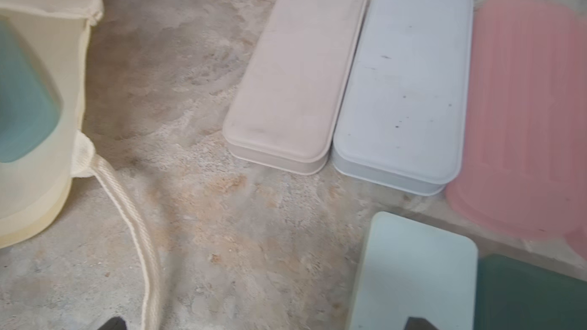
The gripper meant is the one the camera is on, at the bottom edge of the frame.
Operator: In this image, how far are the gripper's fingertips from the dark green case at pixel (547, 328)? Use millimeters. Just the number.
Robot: 175
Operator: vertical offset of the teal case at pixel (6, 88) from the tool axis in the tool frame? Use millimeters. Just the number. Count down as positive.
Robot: -29
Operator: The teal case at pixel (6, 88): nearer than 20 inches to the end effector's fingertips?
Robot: Yes.
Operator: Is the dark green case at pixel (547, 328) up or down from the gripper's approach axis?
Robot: down
